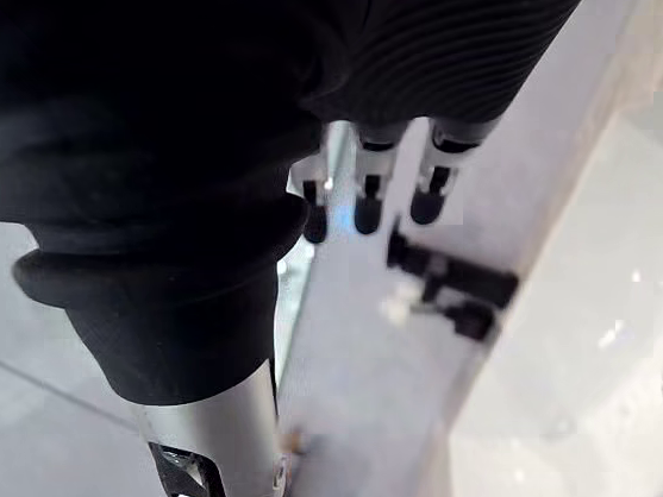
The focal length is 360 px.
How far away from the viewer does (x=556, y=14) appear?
6.6 cm

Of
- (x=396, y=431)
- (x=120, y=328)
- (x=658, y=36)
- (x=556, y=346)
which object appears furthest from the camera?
(x=396, y=431)

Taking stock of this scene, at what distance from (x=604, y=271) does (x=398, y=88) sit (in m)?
0.410

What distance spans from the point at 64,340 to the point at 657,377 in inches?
42.20

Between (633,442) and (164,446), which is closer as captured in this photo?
(164,446)

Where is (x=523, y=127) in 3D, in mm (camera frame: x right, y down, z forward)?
(252, -157, 484)

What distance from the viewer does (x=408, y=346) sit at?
0.577 meters

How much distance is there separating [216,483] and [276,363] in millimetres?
617

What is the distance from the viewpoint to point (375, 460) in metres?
0.633

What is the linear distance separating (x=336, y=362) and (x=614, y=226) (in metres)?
0.440

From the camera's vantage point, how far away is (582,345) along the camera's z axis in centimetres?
39.1

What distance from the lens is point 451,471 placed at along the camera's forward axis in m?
0.461

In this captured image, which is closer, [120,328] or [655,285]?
[120,328]

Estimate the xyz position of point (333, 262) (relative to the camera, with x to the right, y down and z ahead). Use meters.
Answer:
(0.004, 0.023, 0.592)

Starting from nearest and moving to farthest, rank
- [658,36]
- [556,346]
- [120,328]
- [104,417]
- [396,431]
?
[120,328]
[658,36]
[556,346]
[396,431]
[104,417]

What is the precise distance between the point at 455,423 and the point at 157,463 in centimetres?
53.8

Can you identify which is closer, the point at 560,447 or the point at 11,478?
the point at 560,447

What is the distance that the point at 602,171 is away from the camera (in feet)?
1.187

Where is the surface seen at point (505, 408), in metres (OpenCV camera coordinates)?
(0.220, 0.203, 0.439)

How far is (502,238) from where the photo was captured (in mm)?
510

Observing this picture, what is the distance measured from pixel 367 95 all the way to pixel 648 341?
0.440m

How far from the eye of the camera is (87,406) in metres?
0.855

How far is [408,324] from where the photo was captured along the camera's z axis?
0.568 meters
